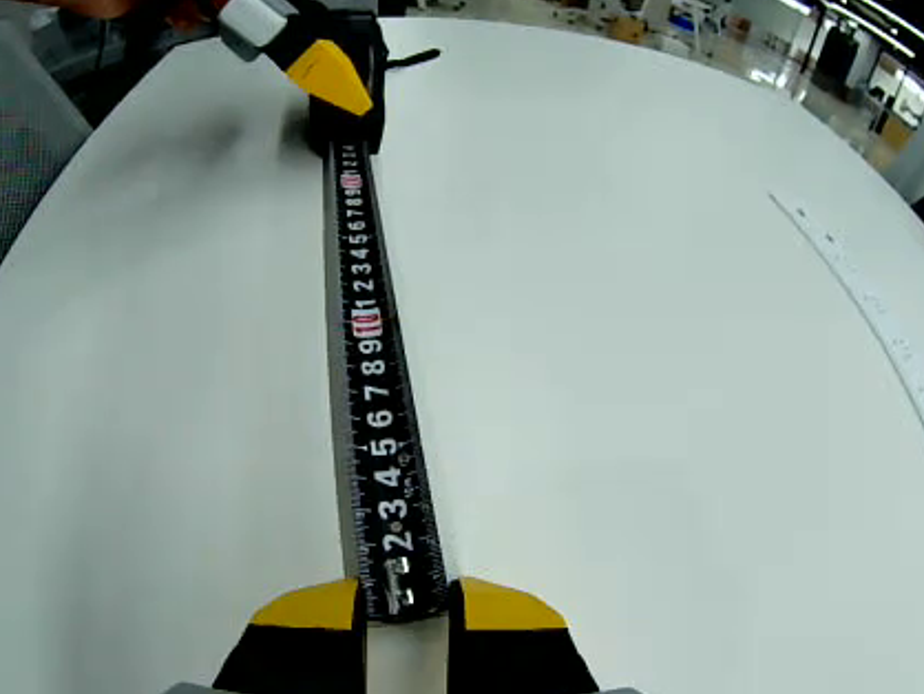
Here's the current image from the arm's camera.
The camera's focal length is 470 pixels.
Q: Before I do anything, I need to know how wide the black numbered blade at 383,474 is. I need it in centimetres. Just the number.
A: 2.5
